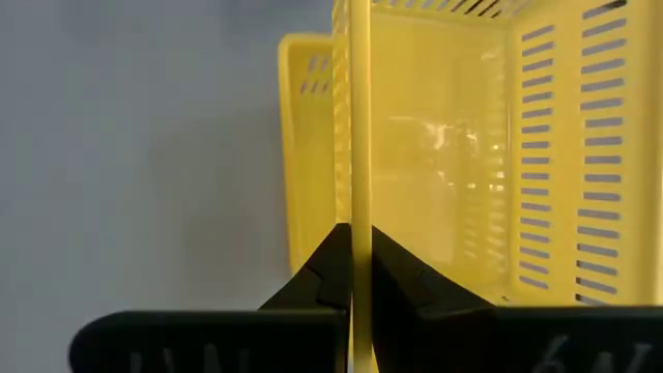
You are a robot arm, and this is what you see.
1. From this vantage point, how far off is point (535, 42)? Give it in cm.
18.3 cm
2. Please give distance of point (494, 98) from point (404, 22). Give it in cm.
6.8 cm
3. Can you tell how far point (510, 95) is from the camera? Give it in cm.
19.5 cm
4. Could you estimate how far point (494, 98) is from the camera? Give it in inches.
7.6 in
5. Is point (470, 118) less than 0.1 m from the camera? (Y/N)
N
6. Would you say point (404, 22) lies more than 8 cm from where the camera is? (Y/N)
Y
